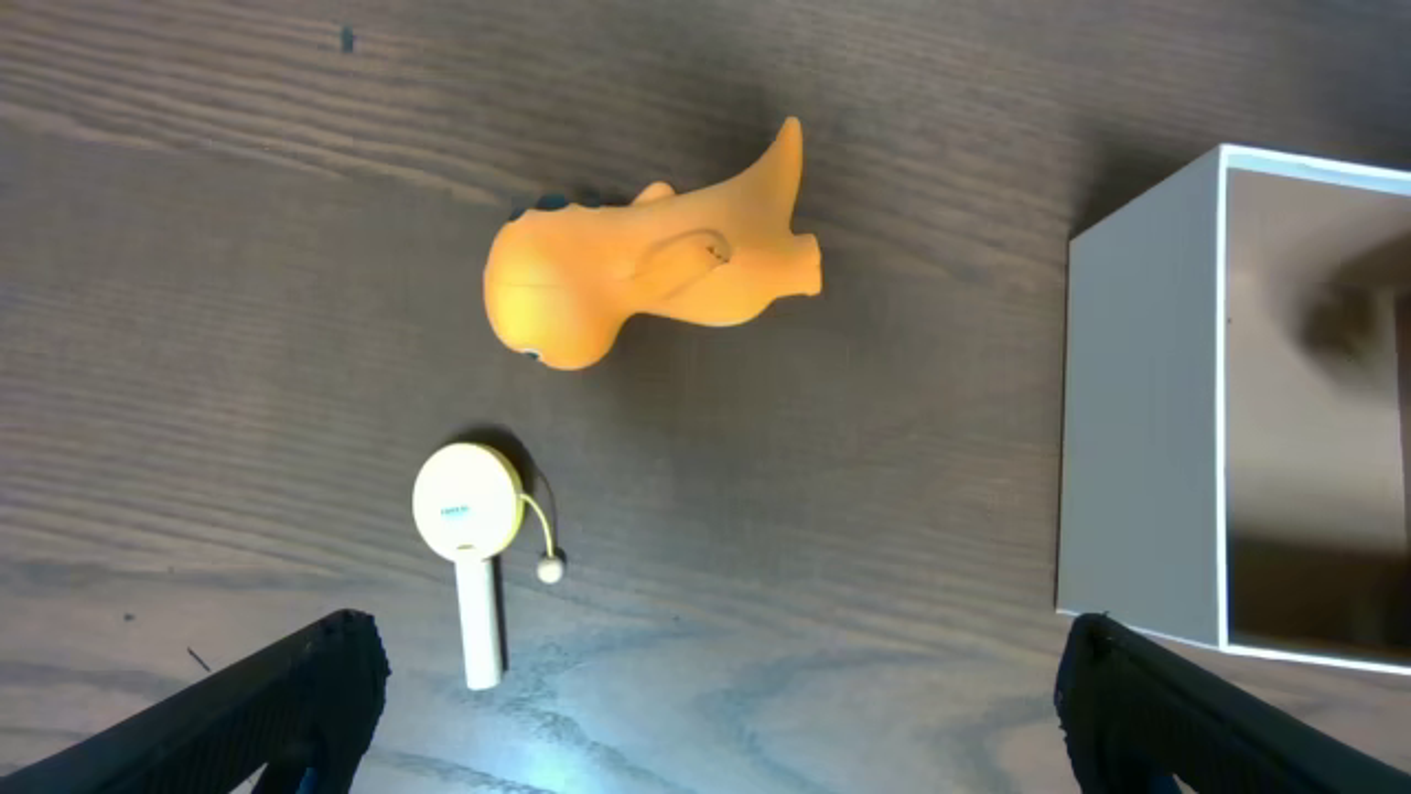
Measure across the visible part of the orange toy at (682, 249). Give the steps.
Actual span ~ 13.3 cm
Edge pixels: (487, 319), (793, 211)
Span in the image = sqrt((793 - 487)**2 + (319 - 211)**2) = 324 px
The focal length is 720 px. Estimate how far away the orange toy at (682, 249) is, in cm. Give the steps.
Distance = focal length * actual span / span in the image = 720 * 13.3 / 324 = 29.6 cm
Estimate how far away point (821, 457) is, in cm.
33.7
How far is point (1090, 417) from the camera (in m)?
0.33
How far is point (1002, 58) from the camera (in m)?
0.38
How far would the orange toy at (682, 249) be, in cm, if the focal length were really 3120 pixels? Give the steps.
Distance = focal length * actual span / span in the image = 3120 * 13.3 / 324 = 128.1 cm
